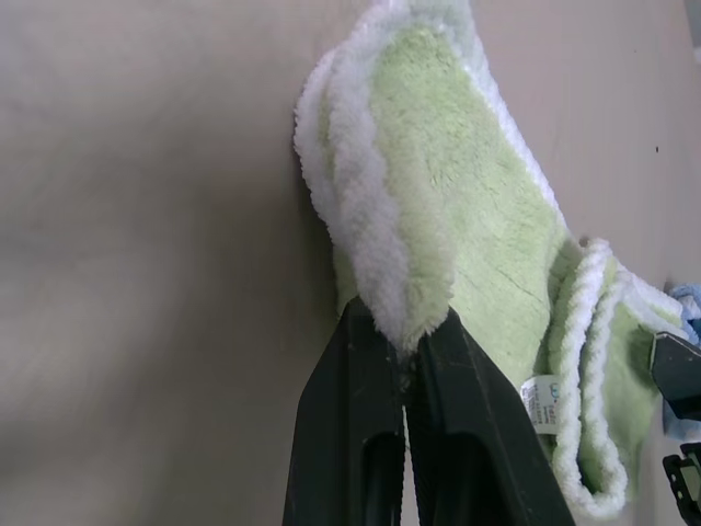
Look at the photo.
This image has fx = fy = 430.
Question: Is the spot at (638, 376) set back farther from the camera than the spot at (464, 48)?
A. No B. Yes
Answer: B

Question: does the camera sit more than 24 cm from the spot at (246, 238)
A. Yes B. No
Answer: B

Question: Which has the larger depth value, the spot at (418, 251) or the spot at (415, 64)?
A. the spot at (418, 251) B. the spot at (415, 64)
Answer: B

Question: Tell me how far into the scene the spot at (94, 459) sits, measured from the camera.
A. 15 cm B. 8 cm
Answer: B

